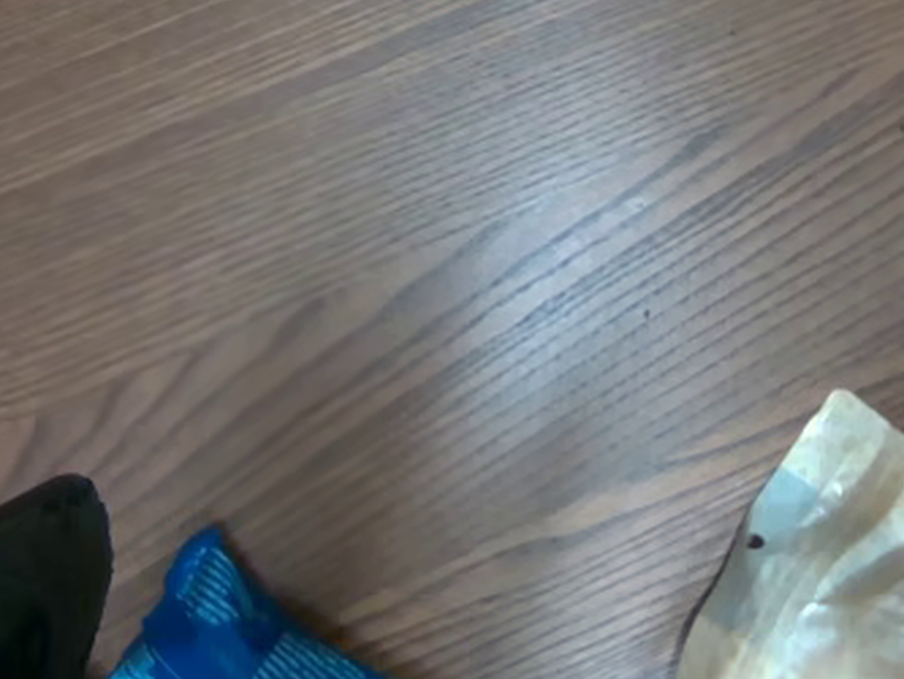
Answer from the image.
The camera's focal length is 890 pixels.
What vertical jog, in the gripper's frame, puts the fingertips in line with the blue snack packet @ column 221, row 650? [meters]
The TCP, moving up or down in the tool frame to center on the blue snack packet @ column 221, row 650, needs to go 0.199 meters down.
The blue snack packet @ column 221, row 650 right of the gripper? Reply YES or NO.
NO.
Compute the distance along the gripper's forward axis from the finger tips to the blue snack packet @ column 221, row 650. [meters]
Measured along the approach axis, the fingertips are short of the blue snack packet @ column 221, row 650 by 0.138 meters.
